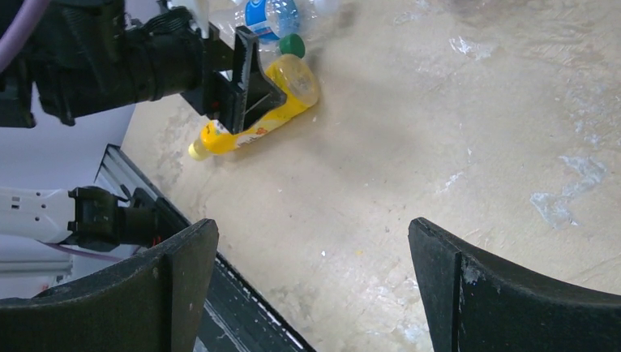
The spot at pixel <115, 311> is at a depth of 7 centimeters.
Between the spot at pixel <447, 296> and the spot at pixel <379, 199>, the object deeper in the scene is the spot at pixel <379, 199>.
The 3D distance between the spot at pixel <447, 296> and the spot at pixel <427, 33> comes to 33 centimeters.
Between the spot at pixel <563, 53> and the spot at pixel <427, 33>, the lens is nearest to the spot at pixel <563, 53>.
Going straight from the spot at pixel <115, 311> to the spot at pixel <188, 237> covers 4 centimeters.
